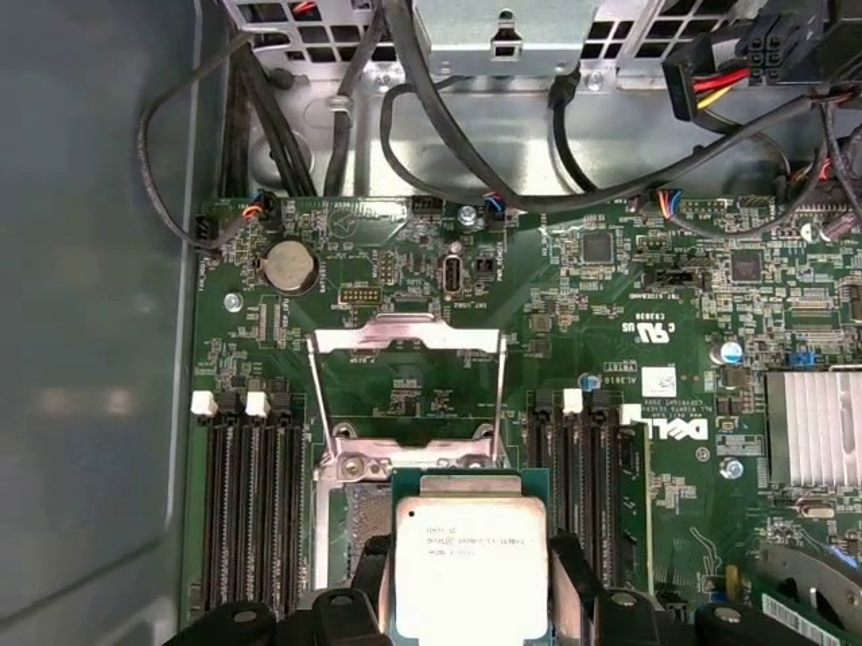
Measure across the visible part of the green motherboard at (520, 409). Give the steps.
True size ≈ 21.0 cm
Edge pixels: (213, 409), (767, 409)
Size in pixels = 767 − 213 = 554 px
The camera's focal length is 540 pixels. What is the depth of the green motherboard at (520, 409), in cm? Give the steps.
Depth = focal length × true size / size in pixels = 540 × 21.0 / 554 = 20.5 cm
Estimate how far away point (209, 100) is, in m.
0.228
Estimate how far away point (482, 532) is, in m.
0.133
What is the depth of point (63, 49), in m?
0.146
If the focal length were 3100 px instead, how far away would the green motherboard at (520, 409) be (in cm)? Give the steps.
Depth = focal length × true size / size in pixels = 3100 × 21.0 / 554 = 117.5 cm
